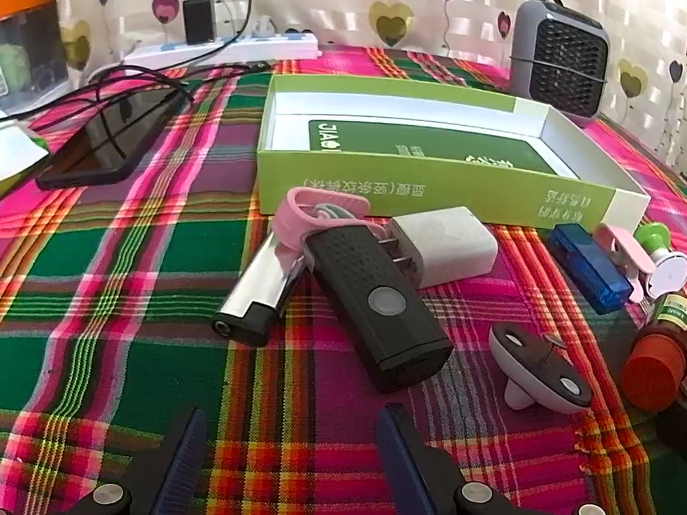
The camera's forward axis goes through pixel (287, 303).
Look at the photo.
### What would the coordinates of the silver lighter be in the camera's reference frame (x right, y up, z backward), in inches?
(-0.5, 0.0, -5.7)

### The camera defines the axes x right, y up, z backward. What's the position of the white charger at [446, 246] relative to it in inches?
(2.5, 1.0, -6.1)

### Where in 3D space is the phone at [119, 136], relative to the camera? Use the camera axes x right, y up, z backward and give the answer in inches.
(-4.9, 5.0, -10.4)

